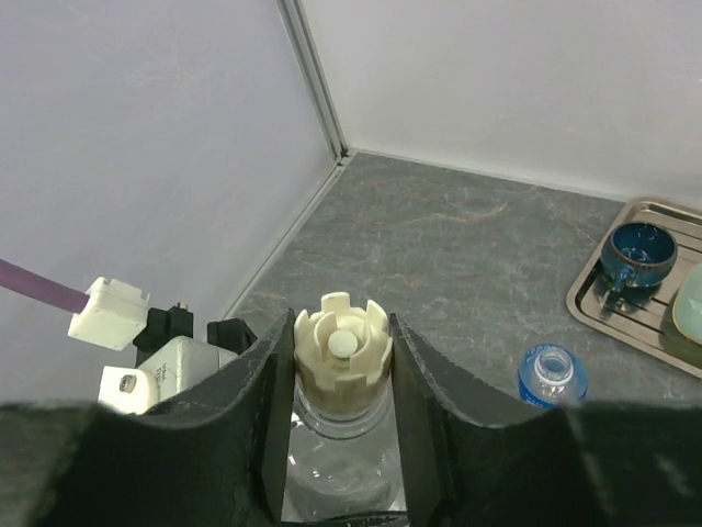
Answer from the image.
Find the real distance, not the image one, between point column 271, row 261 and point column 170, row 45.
38.5 cm
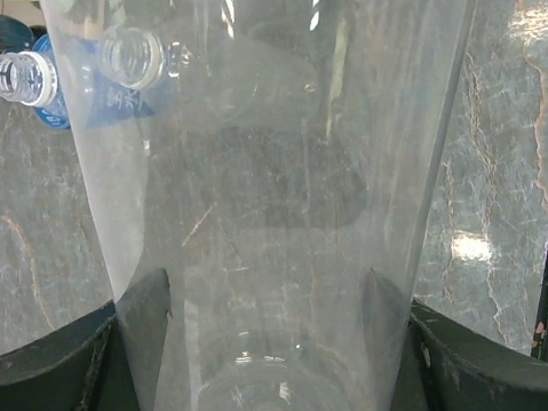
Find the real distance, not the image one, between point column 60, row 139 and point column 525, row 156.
49.6 cm
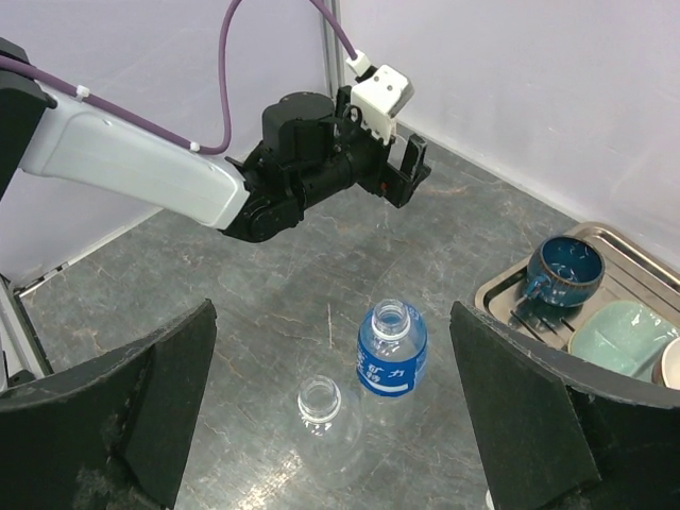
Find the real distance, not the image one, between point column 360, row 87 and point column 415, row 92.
37.5 cm
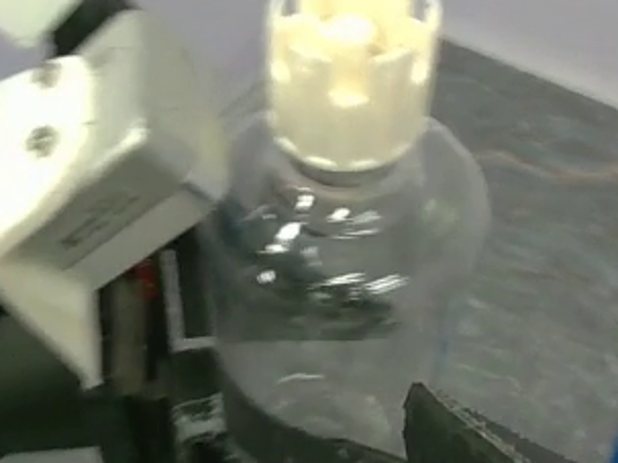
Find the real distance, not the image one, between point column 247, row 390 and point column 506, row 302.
54.2 cm
